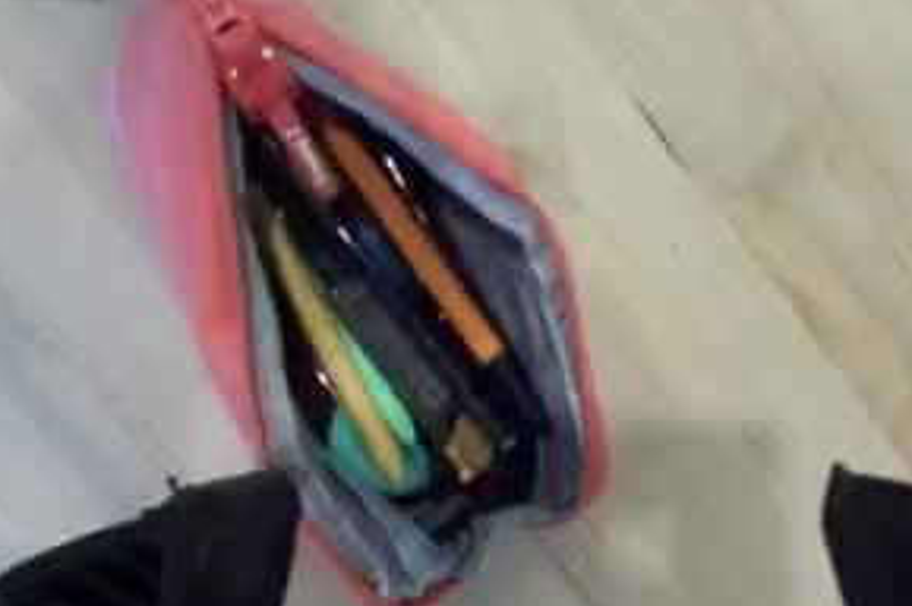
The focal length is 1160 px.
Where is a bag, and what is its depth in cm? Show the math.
Location: (228, 52)
Endpoints: (195, 343), (496, 151)
Span in the image = sqrt((496 - 195)**2 + (343 - 151)**2) = 357 px
True span ~ 10.6 cm
Distance = focal length * true span / span in the image = 1160 * 10.6 / 357 = 34.4 cm
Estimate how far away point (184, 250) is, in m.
0.342
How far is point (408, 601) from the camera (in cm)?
36.8
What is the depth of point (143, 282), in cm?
42.0
